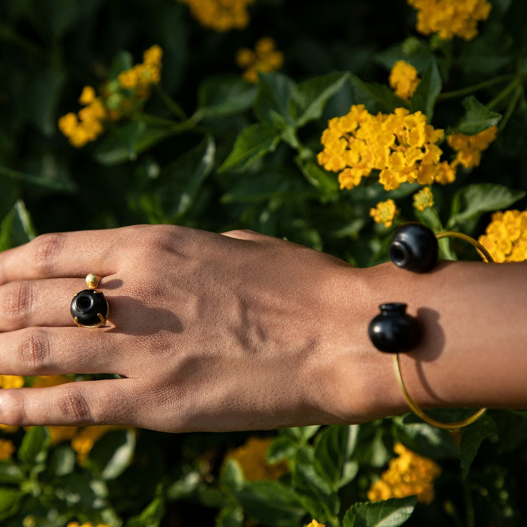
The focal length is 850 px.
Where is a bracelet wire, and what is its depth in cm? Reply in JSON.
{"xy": [396, 363], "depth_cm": 30.2}
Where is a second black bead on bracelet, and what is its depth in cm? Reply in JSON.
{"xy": [394, 329], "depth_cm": 29.5}
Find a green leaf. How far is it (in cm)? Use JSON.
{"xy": [185, 179], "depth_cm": 45.1}
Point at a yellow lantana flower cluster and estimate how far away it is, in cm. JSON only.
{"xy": [383, 149], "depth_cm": 34.7}
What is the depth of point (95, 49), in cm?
53.8
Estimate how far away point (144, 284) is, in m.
0.344
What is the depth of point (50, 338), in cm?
34.9
